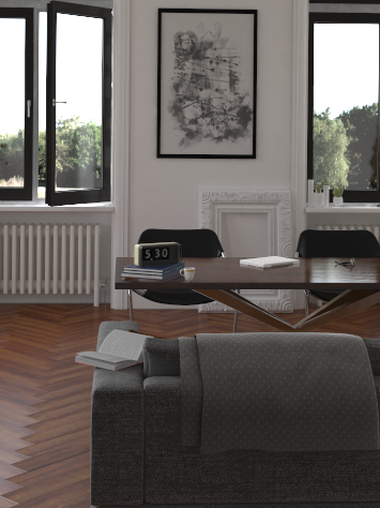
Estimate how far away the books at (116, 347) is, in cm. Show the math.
Edges: (81, 351), (141, 362)
Physical size ≈ 25.6 cm
Size in pixels = √((141 - 81)² + (362 - 351)²) = 61 px
Focal length ≈ 950 px
Distance = focal length × physical size / size in pixels = 950 × 25.6 / 61 = 398.7 cm
